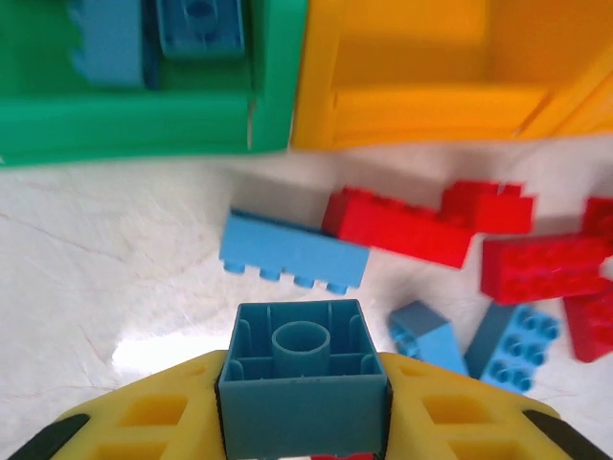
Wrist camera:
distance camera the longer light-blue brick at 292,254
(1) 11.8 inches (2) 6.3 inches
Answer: 2
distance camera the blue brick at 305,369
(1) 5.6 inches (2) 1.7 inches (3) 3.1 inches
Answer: 3
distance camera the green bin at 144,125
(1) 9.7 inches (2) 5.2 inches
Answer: 2
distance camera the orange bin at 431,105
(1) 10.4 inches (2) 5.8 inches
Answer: 2
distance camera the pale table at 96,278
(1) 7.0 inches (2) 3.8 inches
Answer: 1
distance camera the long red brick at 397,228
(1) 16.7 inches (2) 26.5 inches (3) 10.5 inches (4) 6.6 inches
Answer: 4
